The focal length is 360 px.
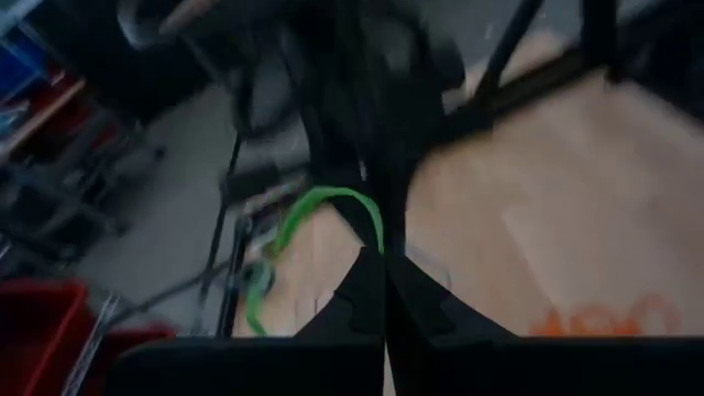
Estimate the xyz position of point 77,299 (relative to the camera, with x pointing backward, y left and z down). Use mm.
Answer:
(-1047, 823, 293)

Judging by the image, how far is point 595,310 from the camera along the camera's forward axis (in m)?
0.362

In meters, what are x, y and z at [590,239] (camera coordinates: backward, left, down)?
(-0.410, -0.274, 0.044)

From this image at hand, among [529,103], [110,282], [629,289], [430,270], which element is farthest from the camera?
[110,282]

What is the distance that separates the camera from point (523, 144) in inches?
21.79

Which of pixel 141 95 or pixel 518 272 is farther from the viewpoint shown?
pixel 141 95

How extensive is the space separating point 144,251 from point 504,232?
291.6 cm

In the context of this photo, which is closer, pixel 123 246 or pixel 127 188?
pixel 123 246

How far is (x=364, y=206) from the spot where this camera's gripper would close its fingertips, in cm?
11.7

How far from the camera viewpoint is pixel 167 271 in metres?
2.350

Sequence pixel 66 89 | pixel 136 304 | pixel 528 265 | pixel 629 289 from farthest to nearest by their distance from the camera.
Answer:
pixel 66 89
pixel 136 304
pixel 528 265
pixel 629 289

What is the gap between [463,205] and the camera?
536 mm

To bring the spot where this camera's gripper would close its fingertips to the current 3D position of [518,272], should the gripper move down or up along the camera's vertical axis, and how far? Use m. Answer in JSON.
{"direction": "down", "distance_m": 0.067}

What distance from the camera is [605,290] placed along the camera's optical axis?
1.210ft

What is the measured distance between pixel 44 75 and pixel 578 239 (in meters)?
5.095

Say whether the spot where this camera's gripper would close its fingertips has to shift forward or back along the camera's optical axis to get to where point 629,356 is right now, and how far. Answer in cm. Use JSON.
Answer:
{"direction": "back", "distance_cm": 7.4}

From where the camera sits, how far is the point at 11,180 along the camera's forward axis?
3008mm

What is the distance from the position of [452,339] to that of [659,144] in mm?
539

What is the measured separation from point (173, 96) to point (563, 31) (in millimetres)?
4780

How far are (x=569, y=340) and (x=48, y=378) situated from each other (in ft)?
4.255

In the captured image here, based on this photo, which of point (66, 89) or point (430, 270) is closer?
point (430, 270)

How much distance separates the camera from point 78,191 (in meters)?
3.254

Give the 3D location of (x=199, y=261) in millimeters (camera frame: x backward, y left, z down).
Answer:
(-2237, 976, 379)

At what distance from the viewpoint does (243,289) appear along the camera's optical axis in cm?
62.3

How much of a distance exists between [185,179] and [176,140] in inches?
45.71

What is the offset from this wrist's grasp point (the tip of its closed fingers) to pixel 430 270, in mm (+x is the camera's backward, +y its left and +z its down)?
(-384, -96, 77)

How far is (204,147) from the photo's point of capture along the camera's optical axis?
3.529m
